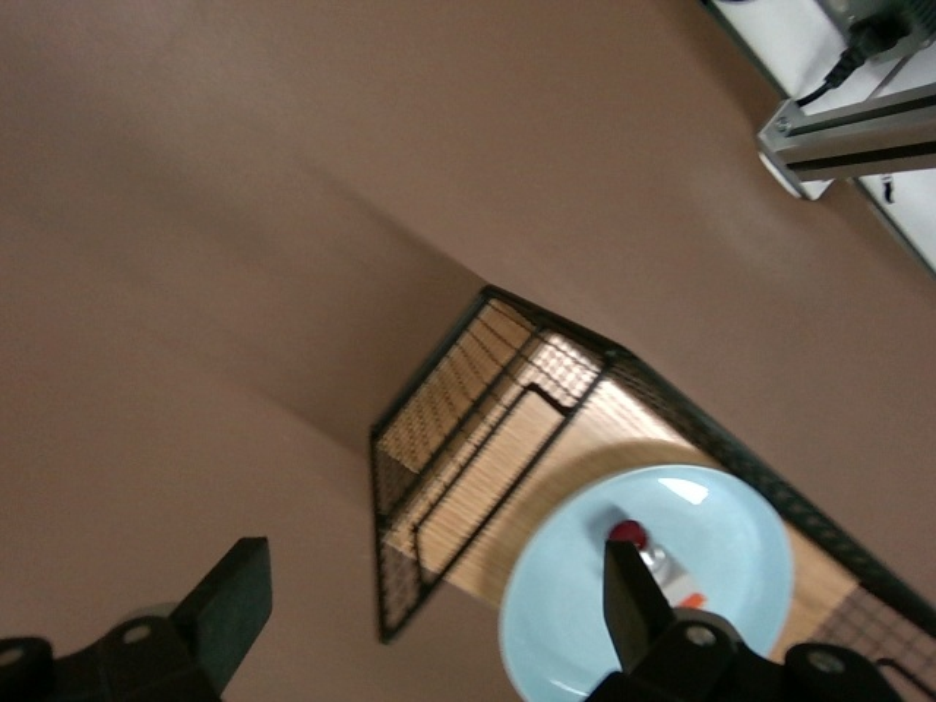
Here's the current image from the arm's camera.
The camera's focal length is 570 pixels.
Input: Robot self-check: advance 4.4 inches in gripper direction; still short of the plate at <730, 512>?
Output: yes
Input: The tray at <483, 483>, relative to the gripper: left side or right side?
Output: Confirmed: right.
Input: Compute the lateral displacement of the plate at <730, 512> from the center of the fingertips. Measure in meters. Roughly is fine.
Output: From here, 0.17 meters right.
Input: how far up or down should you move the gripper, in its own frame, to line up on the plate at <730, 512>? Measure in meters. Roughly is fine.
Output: Move the gripper 0.05 meters down.
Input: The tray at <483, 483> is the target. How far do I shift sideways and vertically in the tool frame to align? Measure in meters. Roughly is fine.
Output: Move 0.02 meters right and 0.02 meters down.
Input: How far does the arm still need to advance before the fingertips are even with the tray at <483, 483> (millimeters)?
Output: 156 millimeters.
